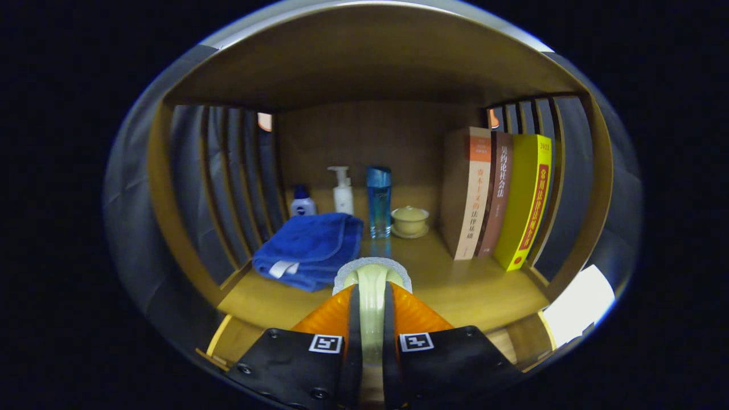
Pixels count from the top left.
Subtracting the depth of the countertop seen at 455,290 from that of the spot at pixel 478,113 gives 4.6 inches.
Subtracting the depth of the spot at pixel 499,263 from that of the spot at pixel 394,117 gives 4.0 inches.
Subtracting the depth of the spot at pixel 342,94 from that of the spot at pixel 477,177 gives -2.4 inches.
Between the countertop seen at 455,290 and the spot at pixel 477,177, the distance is 8.6 inches.
